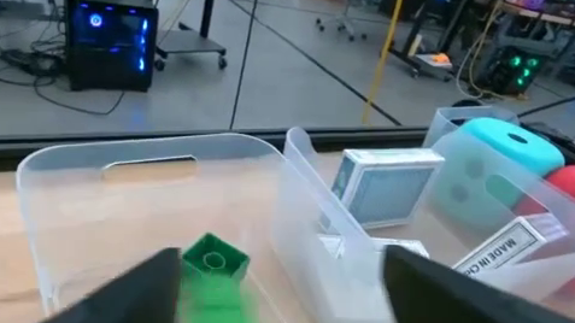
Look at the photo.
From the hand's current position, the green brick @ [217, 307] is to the left.
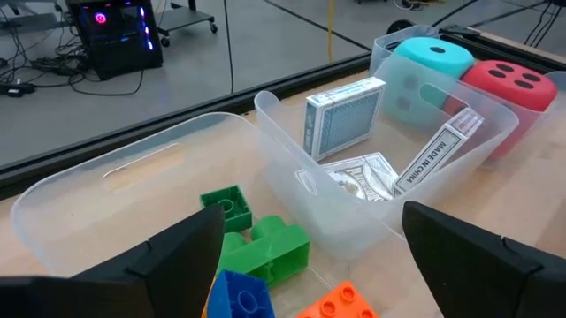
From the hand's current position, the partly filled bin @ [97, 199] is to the left.
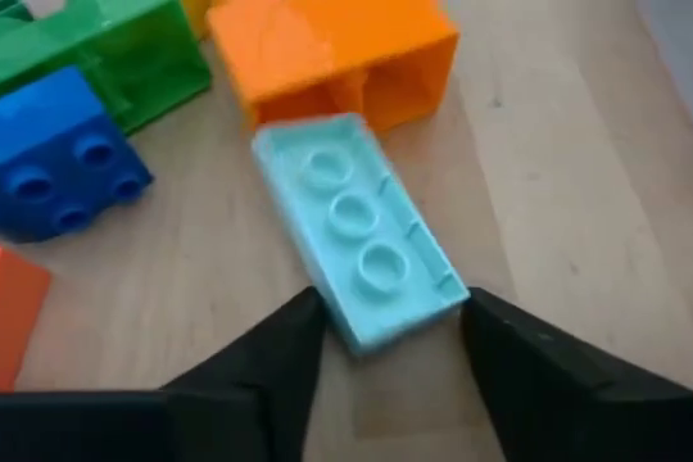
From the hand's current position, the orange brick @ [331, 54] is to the left.
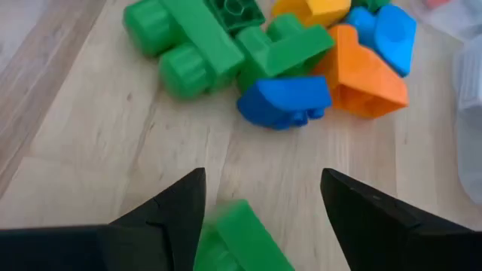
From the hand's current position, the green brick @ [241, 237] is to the left.
